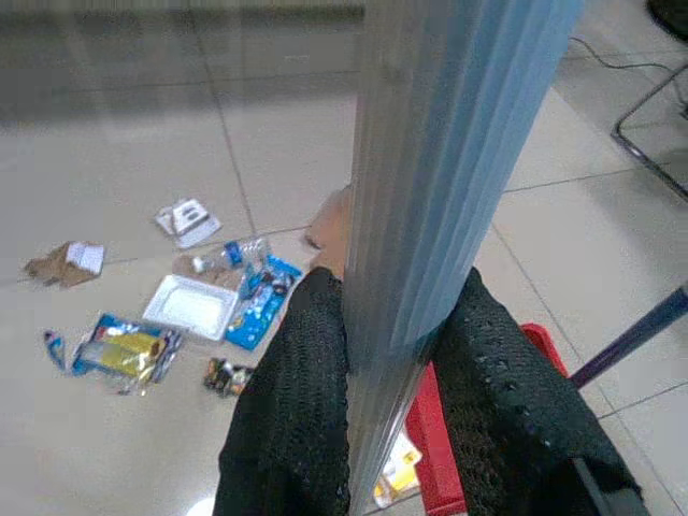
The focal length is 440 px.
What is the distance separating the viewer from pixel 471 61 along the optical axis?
5.2 centimetres

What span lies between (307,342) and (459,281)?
0.085 feet

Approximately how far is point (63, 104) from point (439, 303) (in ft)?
3.917

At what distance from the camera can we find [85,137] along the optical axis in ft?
3.111

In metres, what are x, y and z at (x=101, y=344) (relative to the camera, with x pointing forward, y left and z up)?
(0.689, 0.396, -0.136)

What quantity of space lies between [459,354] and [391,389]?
26 mm

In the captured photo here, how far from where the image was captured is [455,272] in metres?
0.067

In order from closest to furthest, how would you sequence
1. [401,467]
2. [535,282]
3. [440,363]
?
1. [440,363]
2. [401,467]
3. [535,282]

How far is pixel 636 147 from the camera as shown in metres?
1.260

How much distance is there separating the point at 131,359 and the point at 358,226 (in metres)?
0.724

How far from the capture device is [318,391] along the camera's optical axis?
6.2 cm

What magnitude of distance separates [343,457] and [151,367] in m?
0.715

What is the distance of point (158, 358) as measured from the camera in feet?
2.284

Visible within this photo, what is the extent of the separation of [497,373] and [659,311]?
32.4cm

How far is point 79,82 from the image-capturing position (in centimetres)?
103.9

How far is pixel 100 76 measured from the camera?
3.485 ft

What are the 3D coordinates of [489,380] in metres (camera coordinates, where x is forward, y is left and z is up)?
(0.062, -0.020, -0.017)

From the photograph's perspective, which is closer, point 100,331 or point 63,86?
point 100,331

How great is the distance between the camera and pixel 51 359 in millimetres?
686

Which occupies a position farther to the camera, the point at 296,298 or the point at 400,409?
the point at 400,409

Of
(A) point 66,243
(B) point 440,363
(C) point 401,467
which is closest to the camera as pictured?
(B) point 440,363

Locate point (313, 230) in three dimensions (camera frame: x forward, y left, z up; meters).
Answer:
(0.901, 0.075, 0.059)

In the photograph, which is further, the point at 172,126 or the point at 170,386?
the point at 172,126
